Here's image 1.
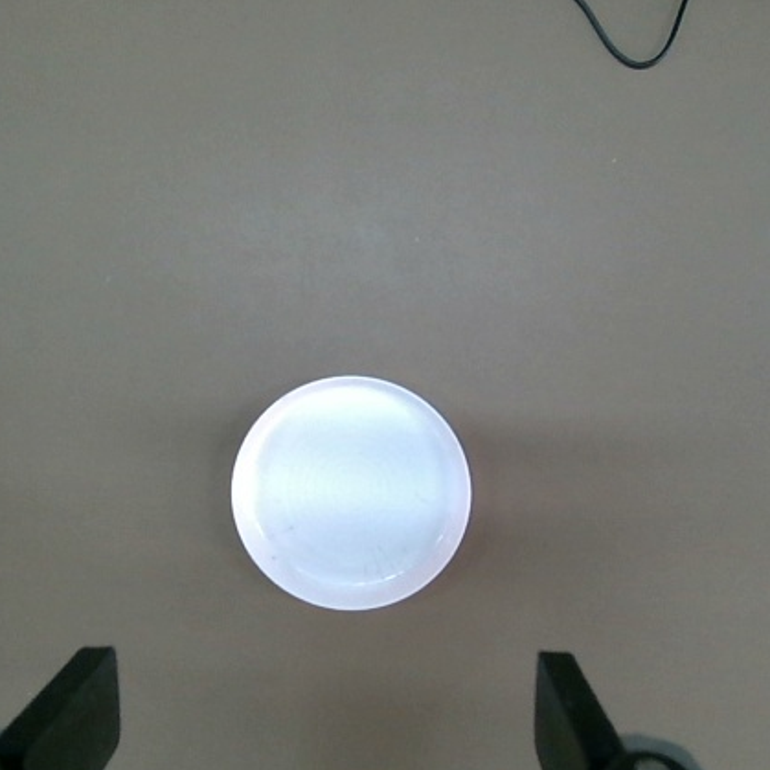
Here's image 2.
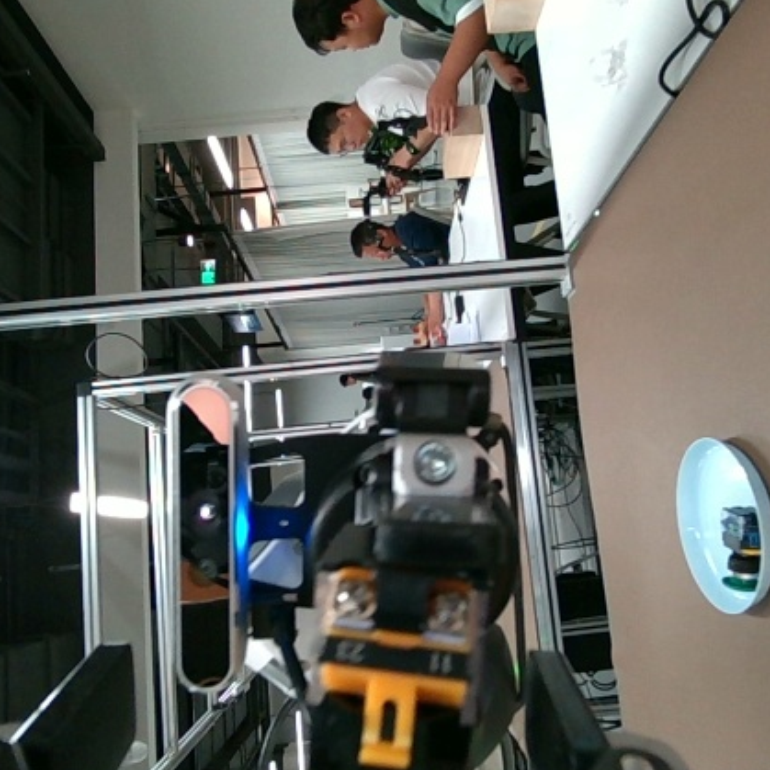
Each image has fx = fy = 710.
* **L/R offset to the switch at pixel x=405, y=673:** Right by 1.6 centimeters
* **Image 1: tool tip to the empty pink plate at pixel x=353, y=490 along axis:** 39.6 centimeters
